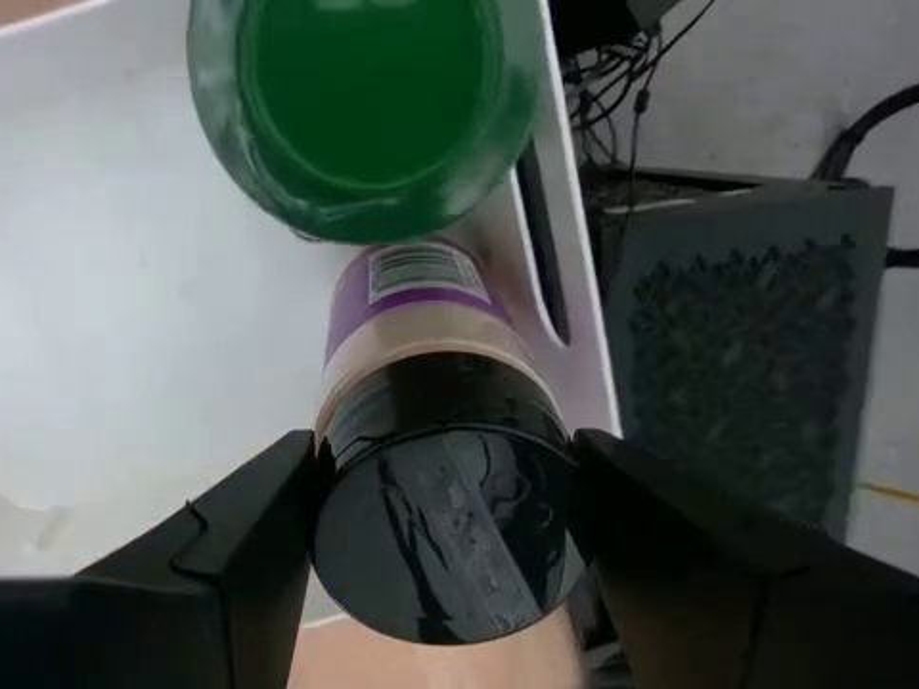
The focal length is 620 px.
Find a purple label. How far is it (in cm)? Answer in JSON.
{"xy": [408, 274], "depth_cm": 13.2}
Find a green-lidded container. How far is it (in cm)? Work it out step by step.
Location: (366, 96)
Edge pixels: (201, 121), (531, 121)
Size in the image = 531 - 201 = 330 px
Real size ~ 4.2 cm
Distance from the camera = focal length * real size / size in the image = 620 * 4.2 / 330 = 7.9 cm
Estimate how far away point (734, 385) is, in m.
0.530
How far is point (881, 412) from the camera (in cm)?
123.3
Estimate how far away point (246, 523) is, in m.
0.070
